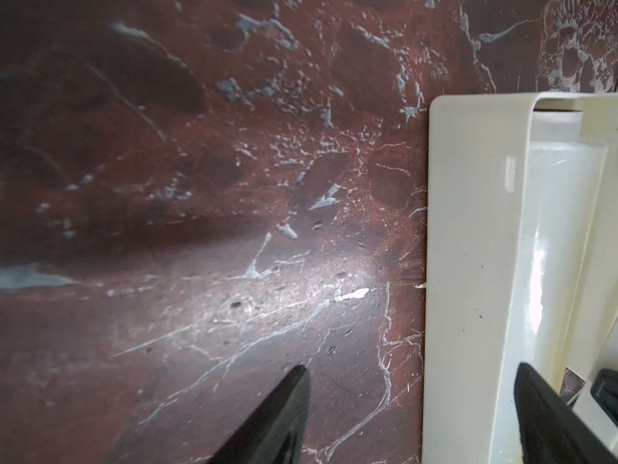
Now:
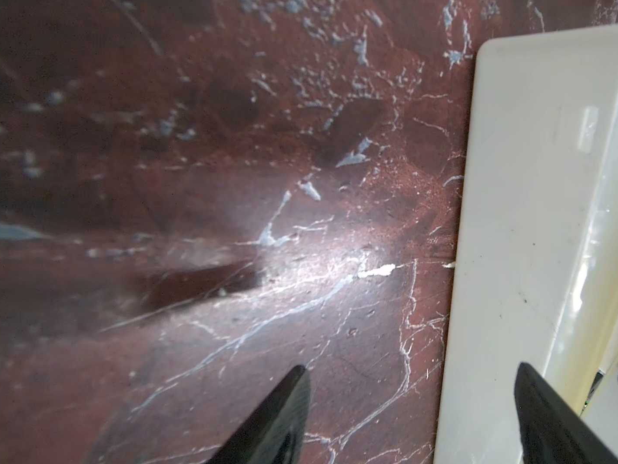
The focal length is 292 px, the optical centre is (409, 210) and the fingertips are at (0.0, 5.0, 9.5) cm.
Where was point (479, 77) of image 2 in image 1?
[431, 127]
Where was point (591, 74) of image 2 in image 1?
[507, 132]
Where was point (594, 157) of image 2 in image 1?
[517, 196]
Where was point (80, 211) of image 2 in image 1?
[102, 261]
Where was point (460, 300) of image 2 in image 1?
[432, 318]
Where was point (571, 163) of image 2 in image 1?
[501, 201]
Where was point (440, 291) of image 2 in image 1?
[414, 310]
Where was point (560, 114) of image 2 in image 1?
[491, 161]
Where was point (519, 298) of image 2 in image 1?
[476, 314]
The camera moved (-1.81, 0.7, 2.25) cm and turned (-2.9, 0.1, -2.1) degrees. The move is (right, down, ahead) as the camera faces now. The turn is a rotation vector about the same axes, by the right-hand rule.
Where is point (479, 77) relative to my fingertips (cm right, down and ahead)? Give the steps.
In image 1: (431, 127)
Lens distortion: small
Without the rotation = (431, 127) rotated by (2.9, -0.1, 2.1) degrees = (434, 112)
Shift in x = 434 - 479 = -45 px
Pixels from centre = 434 - 409 = 25 px
Depth = (focal length * move right - pixels from centre * move ahead) / shift = (292 * (-1.81) - 25 * 2.25) / (-45) = (-528.52 - 56.25) / (-45) = -584.77 / (-45) = 13.0 cm
Right of the camera ≈ 3.1 cm
Down from the camera ≈ -5.5 cm
Offset = (right, down, depth) - fingertips = (3.1, -5.5, 13.0) - (0.0, 5.0, 9.5) = (3.1, -10.5, 3.5) cm
Between the fingers? no
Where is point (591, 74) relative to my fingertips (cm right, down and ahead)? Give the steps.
In image 1: (507, 132)
Lens distortion: small
Without the rotation = (507, 132) rotated by (2.9, -0.1, 2.1) degrees = (511, 120)
Shift in x = 511 - 591 = -80 px
Pixels from centre = 511 - 409 = 102 px
Depth = (focal length * move right - pixels from centre * move ahead) / shift = (292 * (-1.81) - 102 * 2.25) / (-80) = (-528.52 - 229.5) / (-80) = -758.02 / (-80) = 9.5 cm
Right of the camera ≈ 5.9 cm
Down from the camera ≈ -4.1 cm
Offset = (right, down, depth) - fingertips = (5.9, -4.1, 9.5) - (0.0, 5.0, 9.5) = (5.9, -9.1, 0.0) cm
Between the fingers? no
